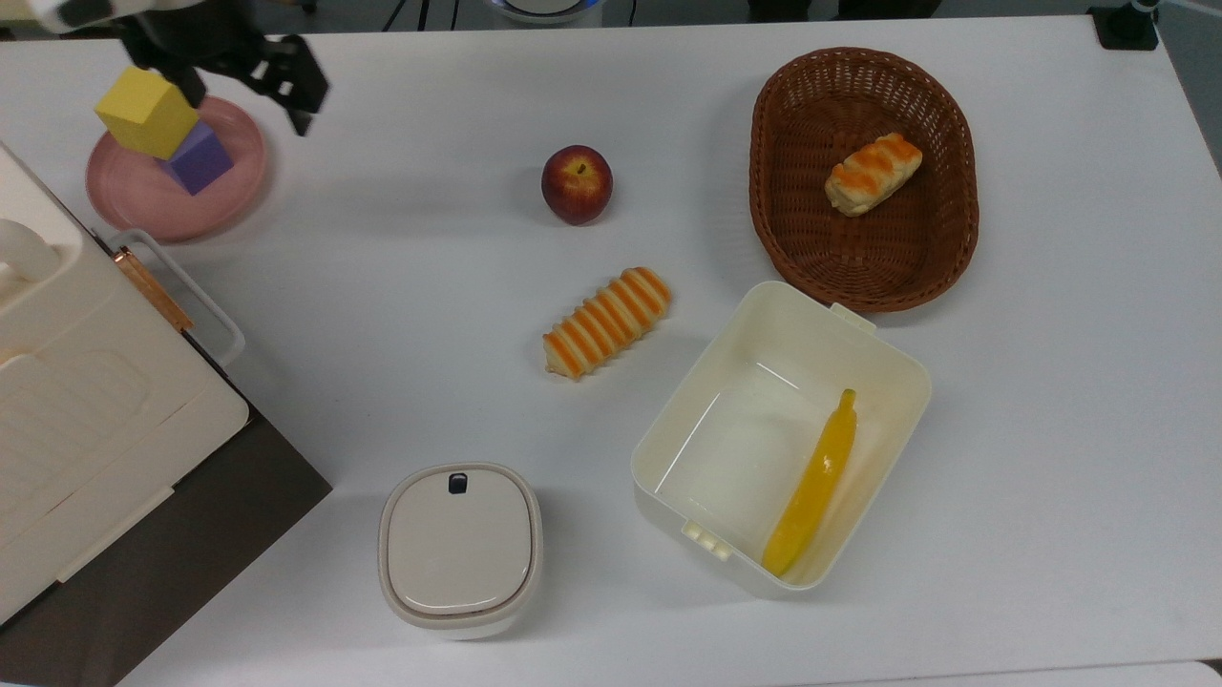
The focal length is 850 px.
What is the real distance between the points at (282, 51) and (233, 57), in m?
0.038
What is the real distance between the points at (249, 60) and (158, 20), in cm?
7.2
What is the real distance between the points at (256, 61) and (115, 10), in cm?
10.6
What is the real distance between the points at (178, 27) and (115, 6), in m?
0.043
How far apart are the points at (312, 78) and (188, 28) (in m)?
0.097
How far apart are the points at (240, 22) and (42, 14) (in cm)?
11.8
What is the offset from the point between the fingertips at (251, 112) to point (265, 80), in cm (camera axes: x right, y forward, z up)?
3.7, -6.2, 0.7
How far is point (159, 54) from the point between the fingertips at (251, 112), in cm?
7.7
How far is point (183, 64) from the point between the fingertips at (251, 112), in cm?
7.9
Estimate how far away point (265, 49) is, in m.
0.614
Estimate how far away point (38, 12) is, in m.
0.501
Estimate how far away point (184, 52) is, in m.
0.582
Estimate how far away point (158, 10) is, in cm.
54.7
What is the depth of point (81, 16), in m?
0.515
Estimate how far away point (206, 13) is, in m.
0.556
